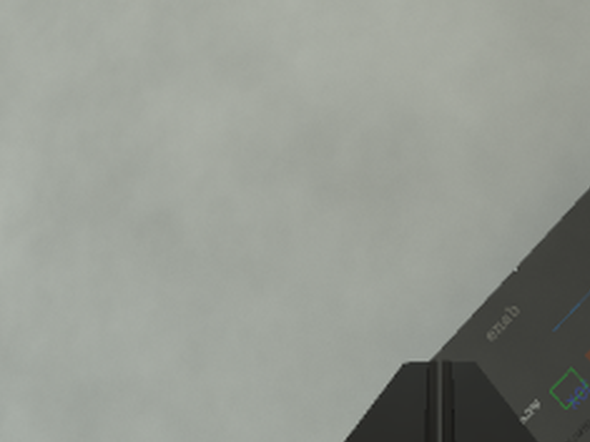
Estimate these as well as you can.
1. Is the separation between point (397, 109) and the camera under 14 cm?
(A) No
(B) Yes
A
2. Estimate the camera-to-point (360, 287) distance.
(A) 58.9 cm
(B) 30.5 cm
B
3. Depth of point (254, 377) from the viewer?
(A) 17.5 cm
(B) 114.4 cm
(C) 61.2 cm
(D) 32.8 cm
D
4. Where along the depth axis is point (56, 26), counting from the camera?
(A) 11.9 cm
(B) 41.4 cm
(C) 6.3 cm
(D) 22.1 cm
B
